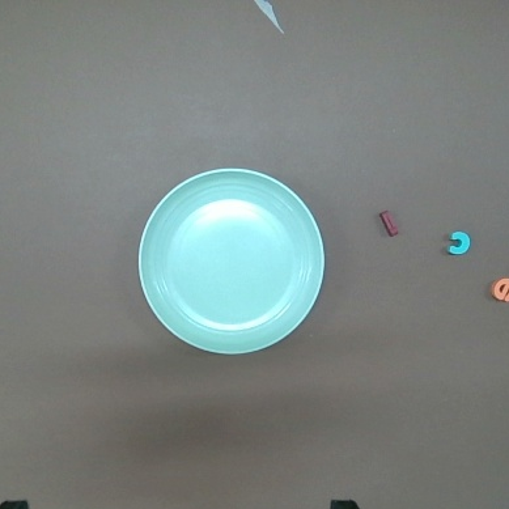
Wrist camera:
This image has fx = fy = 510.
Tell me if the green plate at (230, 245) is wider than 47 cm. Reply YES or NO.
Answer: NO
